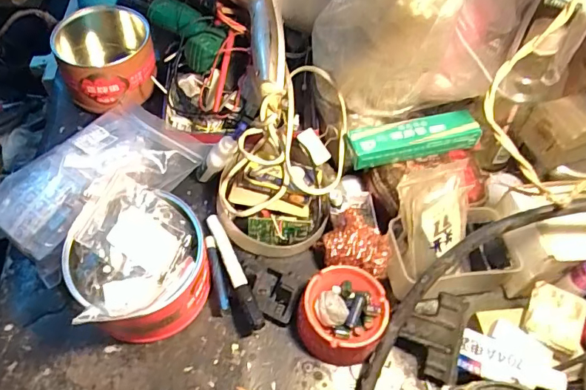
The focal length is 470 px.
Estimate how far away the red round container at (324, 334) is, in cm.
45.6
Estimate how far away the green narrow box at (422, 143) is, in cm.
51.5
